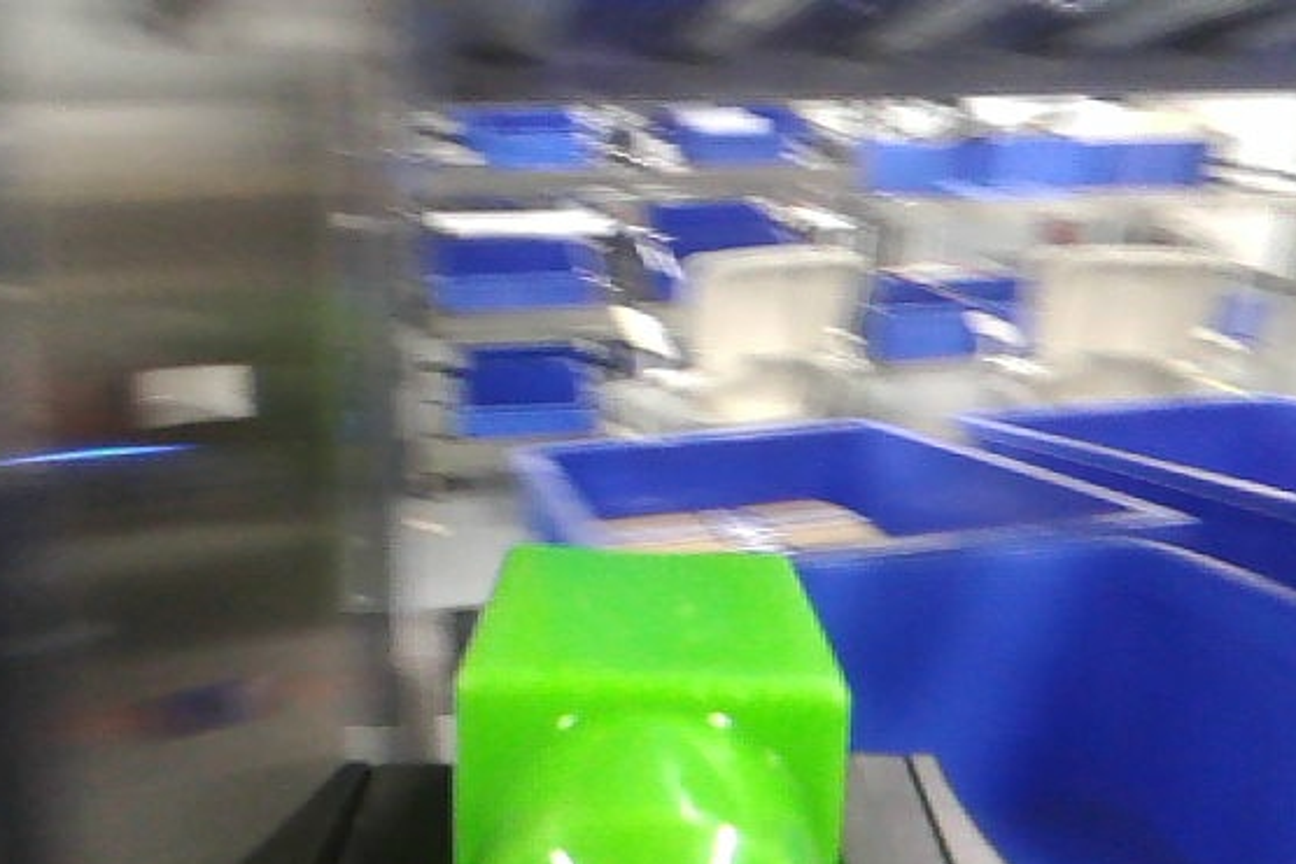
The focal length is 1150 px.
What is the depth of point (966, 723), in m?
0.645
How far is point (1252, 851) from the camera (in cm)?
56.5
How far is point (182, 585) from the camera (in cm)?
18.5
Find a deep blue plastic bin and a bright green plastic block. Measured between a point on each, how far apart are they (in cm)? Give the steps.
Deep blue plastic bin: at (1134, 772), depth ≈ 64.3 cm
Bright green plastic block: at (644, 702), depth ≈ 9.4 cm
Offset in the image plane ≈ 31.1 cm
Depth offset = 64.3 − 9.4 = 54.9 cm
Total distance = √(offset in the image plane² + depth offset²) = √(31.1² + 54.9²) = 63.1 cm
